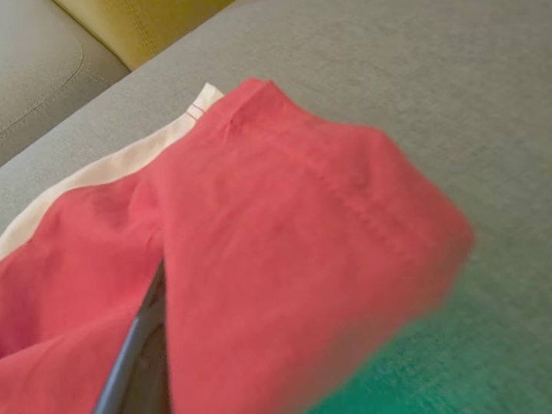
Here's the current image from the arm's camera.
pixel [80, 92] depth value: 0.435 meters
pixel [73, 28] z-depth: 0.509 meters
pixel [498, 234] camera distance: 0.127 meters
